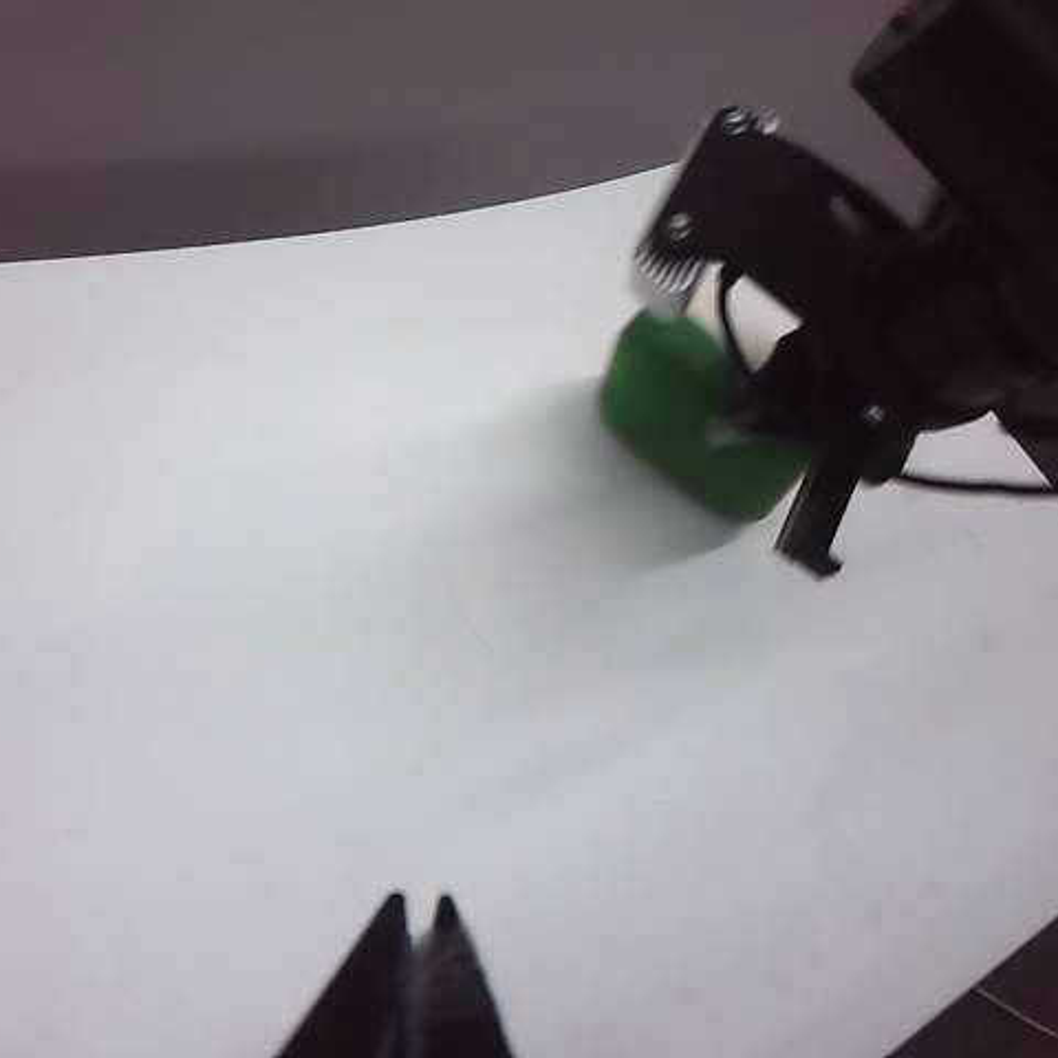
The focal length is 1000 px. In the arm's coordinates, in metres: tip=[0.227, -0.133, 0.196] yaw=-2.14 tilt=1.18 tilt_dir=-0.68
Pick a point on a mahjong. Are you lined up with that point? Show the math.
Mahjong: at (682, 406)
Where the gripper would land if it went straight down: below the picture
Error right in the picture ≈ 0.133 m
Error up in the picture ≈ 0.282 m
Picture right, in the arm's axes = (cos(yaw), sin(yaw)) = (cos(-2.14), sin(-2.14)) = (-0.539, -0.842)
Picture up, in the arm's axes = (-sin(yaw), cos(yaw)) = (0.842, -0.539)
Move = error right × picture right + error up × picture up = 0.133 × (-0.539, -0.842) + 0.282 × (0.842, -0.539) = (0.166, -0.264) m
Goal = tip + move = (0.227, -0.133) + (0.166, -0.264) = (0.393, -0.397) m
Distance to move = √(0.166² + (-0.264)²) = 0.312 m
Lined up (within 0.02 m)? 0.312 ≥ 0.02, so no
